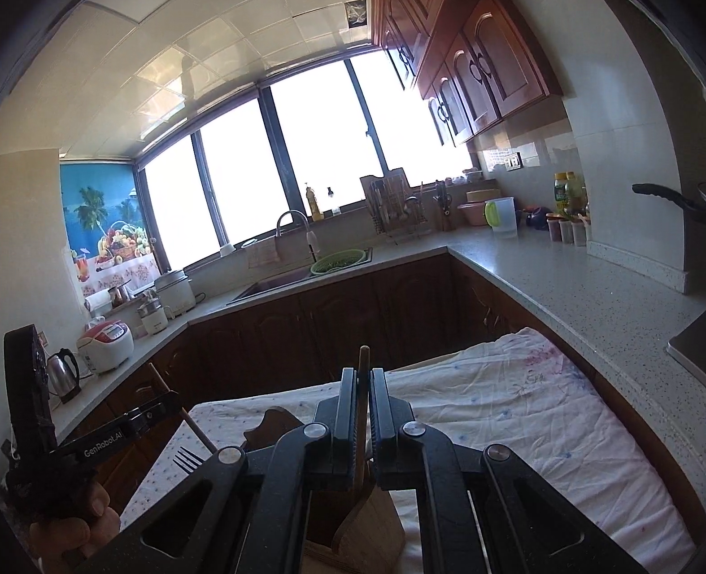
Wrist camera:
Query: Find the distance between point [401, 494] and point [210, 372]. [m]
Result: ~1.51 metres
Query: Estimate the distance from the camera to point [210, 372]. [m]
Result: ~1.43 metres
Query: Where along the depth axis is point [214, 400], counting from the camera in m?
Result: ~1.37 metres
